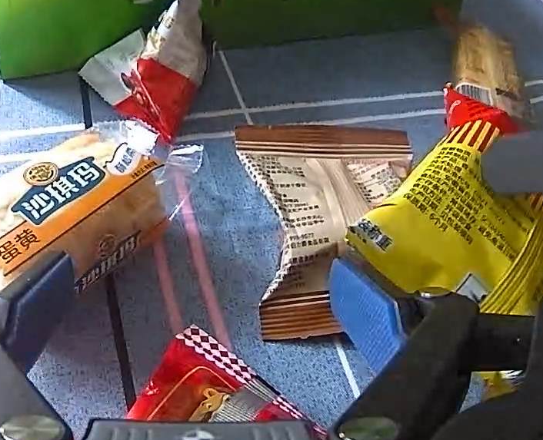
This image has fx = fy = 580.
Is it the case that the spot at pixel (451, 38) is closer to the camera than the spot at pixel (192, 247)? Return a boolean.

false

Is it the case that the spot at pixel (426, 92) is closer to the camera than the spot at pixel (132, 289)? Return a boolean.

false

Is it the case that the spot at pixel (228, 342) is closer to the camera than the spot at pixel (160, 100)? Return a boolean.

true

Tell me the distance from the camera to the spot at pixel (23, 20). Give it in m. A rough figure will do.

0.22 meters

